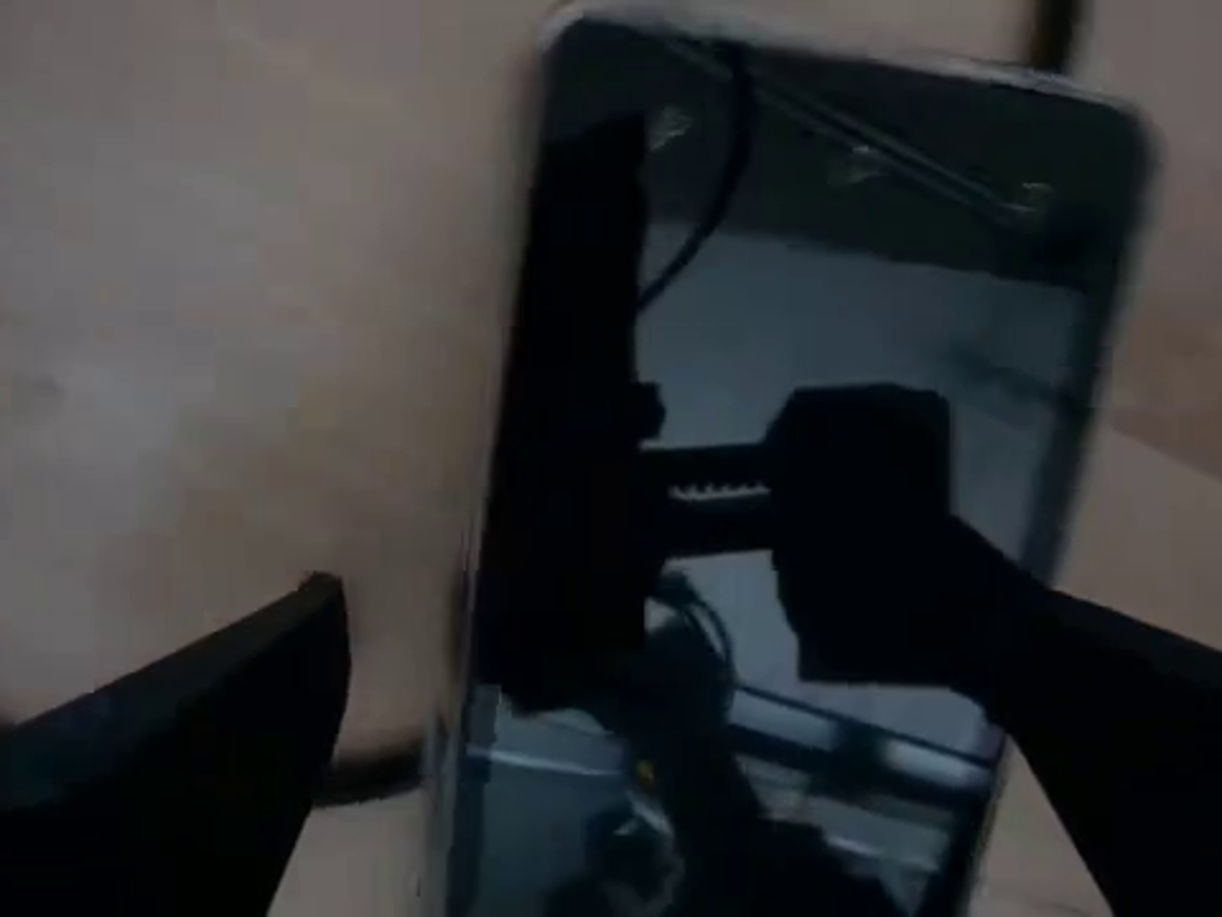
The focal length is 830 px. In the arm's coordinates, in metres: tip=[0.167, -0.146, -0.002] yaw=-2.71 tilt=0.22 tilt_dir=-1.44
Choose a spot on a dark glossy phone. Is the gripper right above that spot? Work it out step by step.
Dark glossy phone: pixel (790, 436)
Going straight down, the gripper lands at: (666, 602)
Gap right in the image ≈ 0.015 m
Gap up in the image ≈ 0.023 m
Image right, in the arm's axes = (cos(yaw), sin(yaw)) = (cos(-2.71), sin(-2.71)) = (-0.908, -0.418)
Image up, in the arm's axes = (-sin(yaw), cos(yaw)) = (0.418, -0.908)
Move = gap right × image right + gap up × image up = 0.015 × (-0.908, -0.418) + 0.023 × (0.418, -0.908) = (-0.004, -0.027) m
New position = tip + move = (0.167, -0.146) + (-0.004, -0.027) = (0.163, -0.173) m
Distance to move = √((-0.004)² + (-0.027)²) = 0.027 m
Lined up (within 0.02 m)? 0.027 ≥ 0.02, so no
